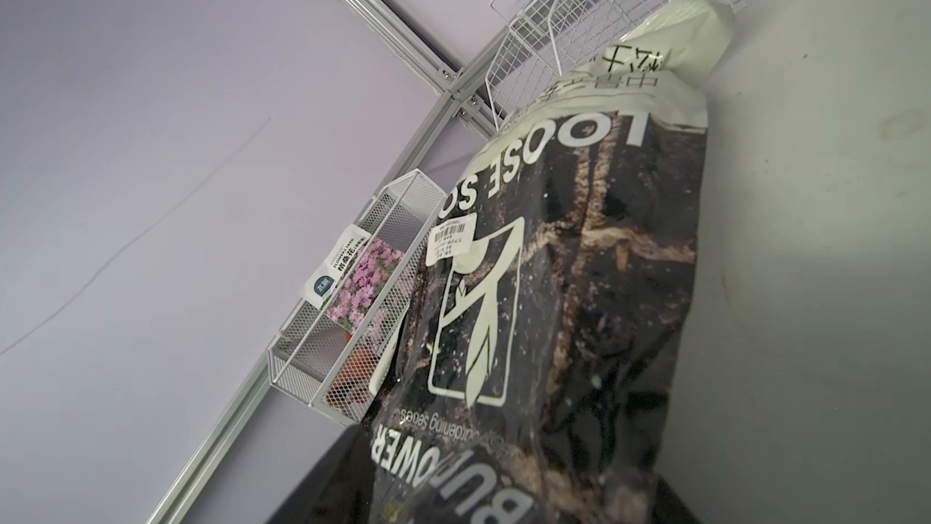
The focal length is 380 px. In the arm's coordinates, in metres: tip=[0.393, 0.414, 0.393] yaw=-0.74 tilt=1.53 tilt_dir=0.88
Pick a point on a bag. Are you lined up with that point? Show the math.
Bag: at (527, 327)
Where the gripper would land if it went straight down: (481, 449)
Gap right in the picture: about 0.021 m
Gap up in the picture: about 0.021 m
Picture right, in the arm's axes = (cos(yaw), sin(yaw)) = (cos(-0.74), sin(-0.74)) = (0.738, -0.674)
Picture up, in the arm's axes = (-sin(yaw), cos(yaw)) = (0.674, 0.738)
Move = gap right * picture right + gap up * picture up = 0.021 * (0.738, -0.674) + 0.021 * (0.674, 0.738) = (0.030, 0.001) m
Goal = tip + move = (0.393, 0.414) + (0.030, 0.001) = (0.423, 0.415) m
Distance to move = sqrt(0.030^2 + 0.001^2) = 0.030 m
Lined up (within 0.02 m)? 0.030 >= 0.02, so no
